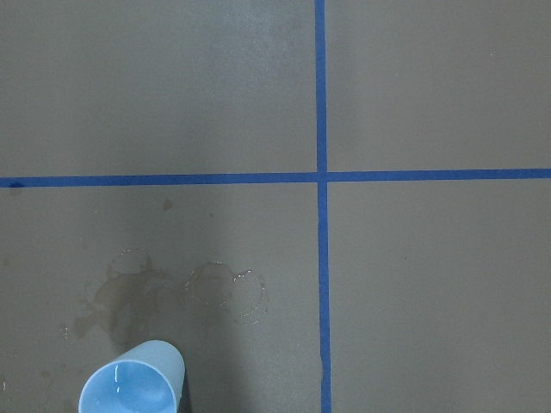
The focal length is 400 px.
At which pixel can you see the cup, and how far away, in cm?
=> <133, 387>, 37.6cm
